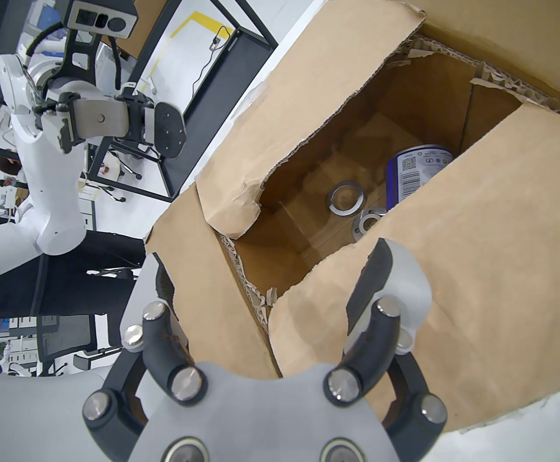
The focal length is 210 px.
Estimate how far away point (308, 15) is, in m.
0.431
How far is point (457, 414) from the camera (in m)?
0.102
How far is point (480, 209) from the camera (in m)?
0.106
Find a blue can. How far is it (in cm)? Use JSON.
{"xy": [415, 175], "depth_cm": 20.7}
